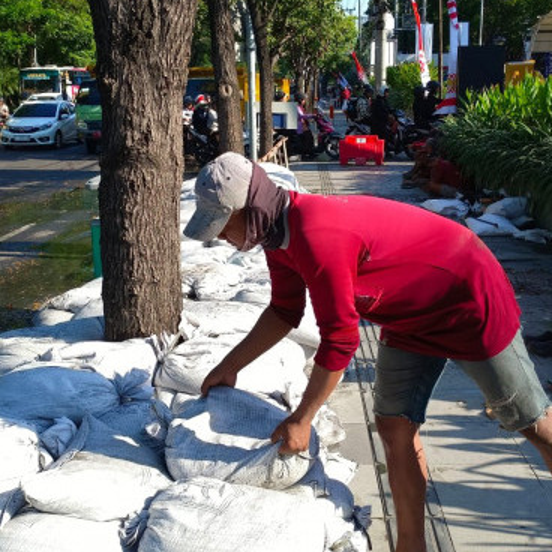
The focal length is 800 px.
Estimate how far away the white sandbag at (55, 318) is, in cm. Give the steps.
Opposite edges: (32, 318), (73, 315)
Actual size ≈ 26.4 cm
Apparent size = sqrt((73 - 32)^2 + (318 - 315)^2) = 41 px
Depth = focal length * actual size / apparent size = 800 * 26.4 / 41 = 515.1 cm
